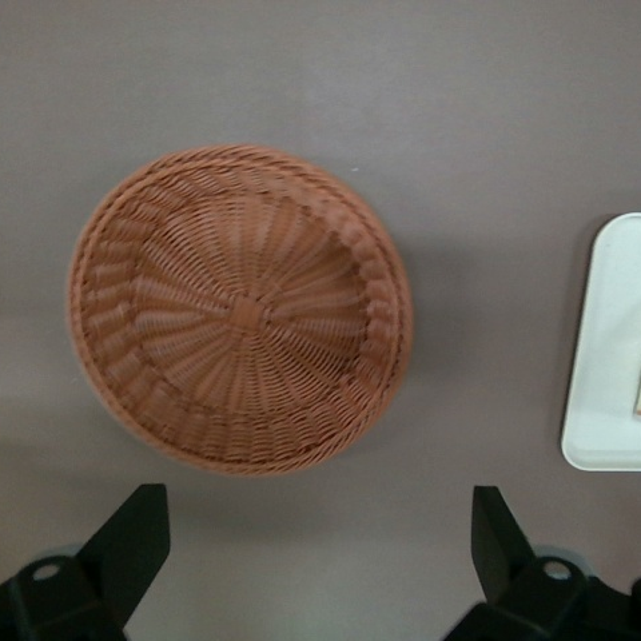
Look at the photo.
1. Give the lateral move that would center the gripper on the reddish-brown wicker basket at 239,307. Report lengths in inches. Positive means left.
3.9
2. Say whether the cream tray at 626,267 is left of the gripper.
nope
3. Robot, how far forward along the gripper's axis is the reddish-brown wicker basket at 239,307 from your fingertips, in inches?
12.8
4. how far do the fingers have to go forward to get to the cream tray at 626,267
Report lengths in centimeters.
33.5
